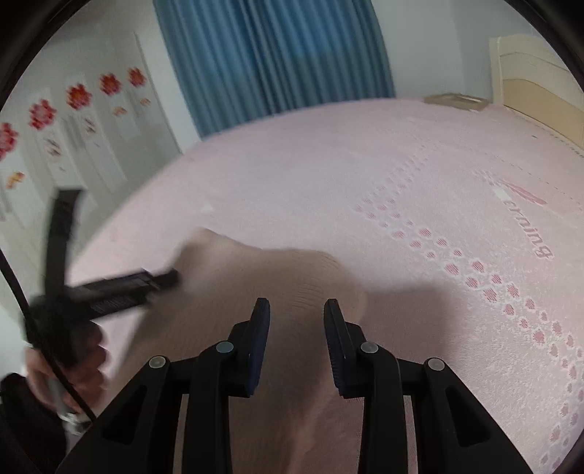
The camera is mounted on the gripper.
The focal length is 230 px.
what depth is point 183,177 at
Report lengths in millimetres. 737 millimeters
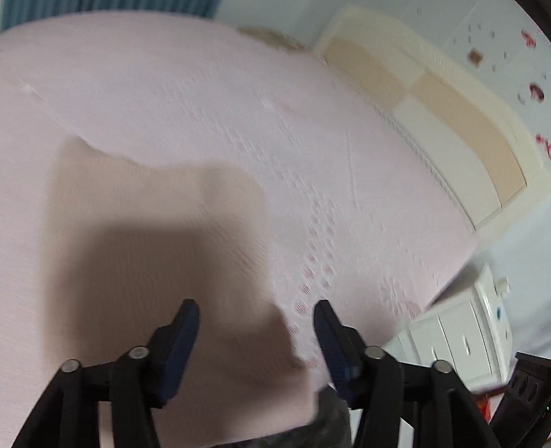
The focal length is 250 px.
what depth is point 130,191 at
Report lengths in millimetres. 248 millimeters
